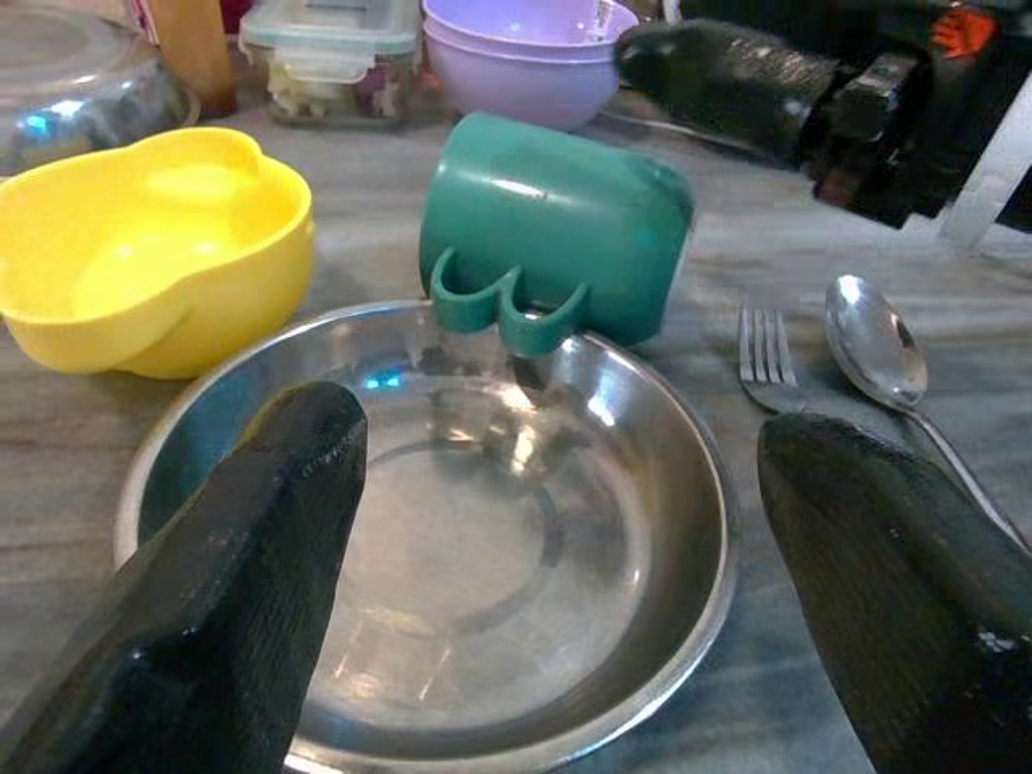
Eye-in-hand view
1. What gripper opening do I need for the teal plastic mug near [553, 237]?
about 9.6 cm
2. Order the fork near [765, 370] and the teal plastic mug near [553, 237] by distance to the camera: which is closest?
the teal plastic mug
